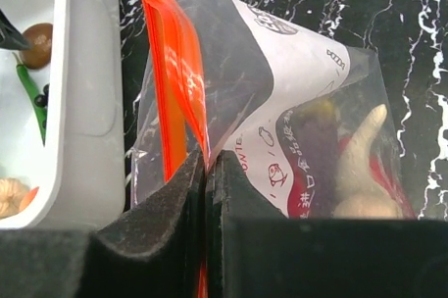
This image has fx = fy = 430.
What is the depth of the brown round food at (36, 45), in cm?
65.0
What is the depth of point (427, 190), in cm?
37.0
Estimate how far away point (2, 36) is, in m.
0.50
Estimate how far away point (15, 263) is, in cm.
3.2
